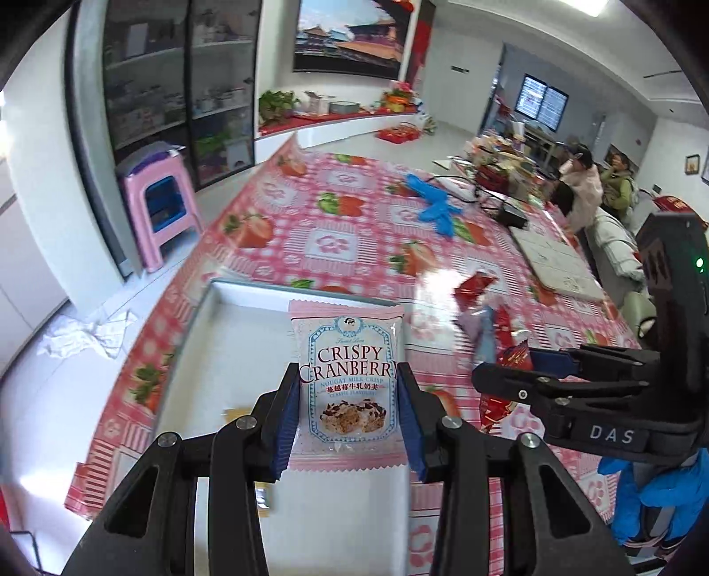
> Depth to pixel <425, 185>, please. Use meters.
roughly 0.515 meters
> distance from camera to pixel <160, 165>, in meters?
roughly 0.779 meters
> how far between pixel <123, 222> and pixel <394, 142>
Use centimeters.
roughly 262.4 centimeters
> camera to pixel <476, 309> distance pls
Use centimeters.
roughly 31.9 centimeters
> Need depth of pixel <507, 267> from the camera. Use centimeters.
roughly 41.9 centimeters
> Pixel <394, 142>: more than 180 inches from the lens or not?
nope
